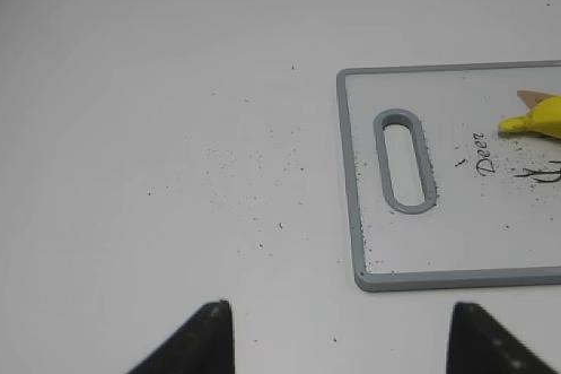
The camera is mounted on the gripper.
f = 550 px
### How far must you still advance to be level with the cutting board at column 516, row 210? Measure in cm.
about 28.1 centimeters

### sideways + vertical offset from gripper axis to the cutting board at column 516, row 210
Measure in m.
0.133 meters to the right, 0.081 meters down

